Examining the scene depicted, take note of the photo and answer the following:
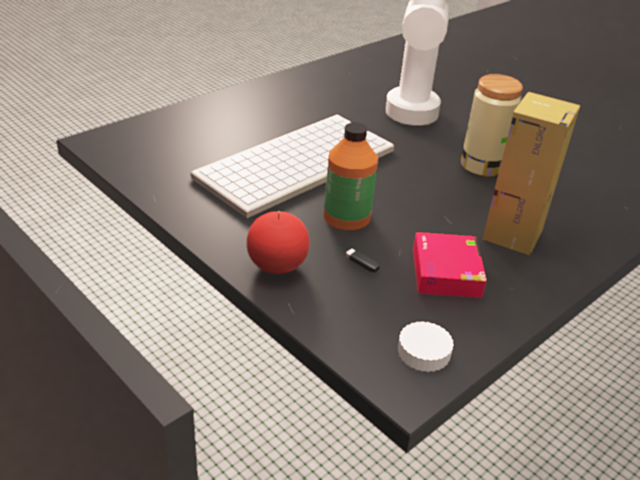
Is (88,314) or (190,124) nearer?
(88,314)

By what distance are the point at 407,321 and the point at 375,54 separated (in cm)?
79.8

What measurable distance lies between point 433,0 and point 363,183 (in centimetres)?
37.3

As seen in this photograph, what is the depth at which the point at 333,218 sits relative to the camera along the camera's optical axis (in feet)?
3.20

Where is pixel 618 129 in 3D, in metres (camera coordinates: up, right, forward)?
(0.195, 0.528, 1.273)

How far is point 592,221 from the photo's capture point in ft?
3.39

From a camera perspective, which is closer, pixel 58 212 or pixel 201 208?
pixel 201 208

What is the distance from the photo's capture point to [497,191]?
0.93m

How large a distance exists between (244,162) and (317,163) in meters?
0.11

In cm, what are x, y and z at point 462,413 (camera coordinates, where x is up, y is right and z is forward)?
(-43.4, 35.7, 180.3)

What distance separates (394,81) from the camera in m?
1.38

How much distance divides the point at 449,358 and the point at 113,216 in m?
1.81

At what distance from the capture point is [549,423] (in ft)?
5.89

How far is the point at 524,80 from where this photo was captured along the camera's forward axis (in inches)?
55.92

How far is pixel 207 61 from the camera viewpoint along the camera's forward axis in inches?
135.29

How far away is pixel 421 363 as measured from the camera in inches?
30.41

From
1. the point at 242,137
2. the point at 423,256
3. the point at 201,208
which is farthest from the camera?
the point at 242,137
